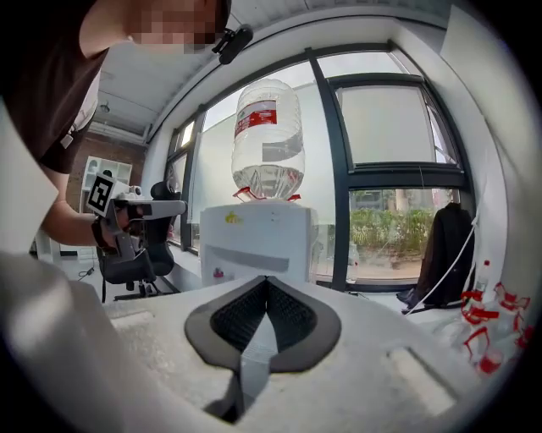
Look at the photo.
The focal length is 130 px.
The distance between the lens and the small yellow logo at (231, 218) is 11 inches.
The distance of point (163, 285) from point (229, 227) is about 63 inches.
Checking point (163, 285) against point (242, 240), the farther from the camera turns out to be point (163, 285).
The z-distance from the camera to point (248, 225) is 10 inches.
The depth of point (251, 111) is 12 inches.
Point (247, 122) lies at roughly 12 inches from the camera.
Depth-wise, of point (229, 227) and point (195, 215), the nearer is point (229, 227).
